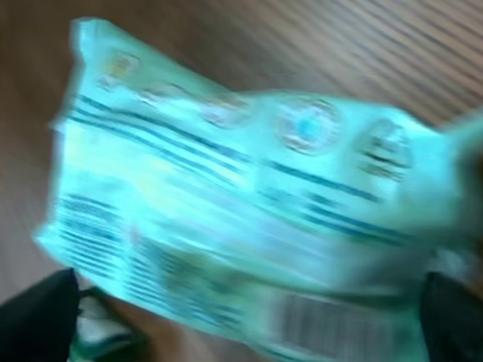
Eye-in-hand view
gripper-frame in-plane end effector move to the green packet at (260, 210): Right by 0.1 in, then up by 0.9 in.
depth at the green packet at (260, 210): 3.3 in.
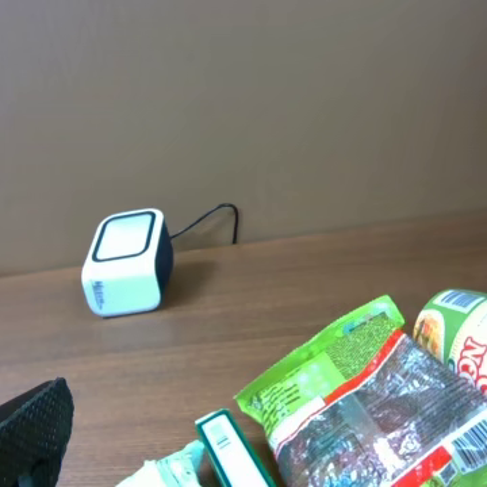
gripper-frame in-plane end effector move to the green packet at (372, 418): Right by 2.1 in, then down by 5.3 in.
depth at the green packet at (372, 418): 10.3 in.
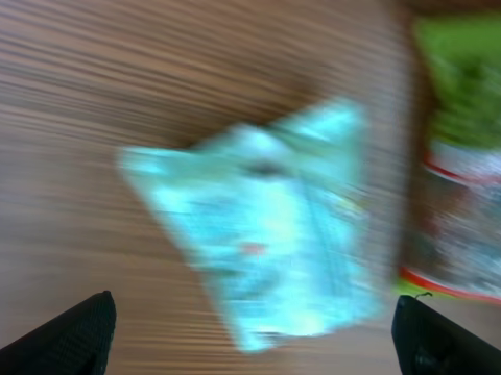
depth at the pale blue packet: 6.1 in.
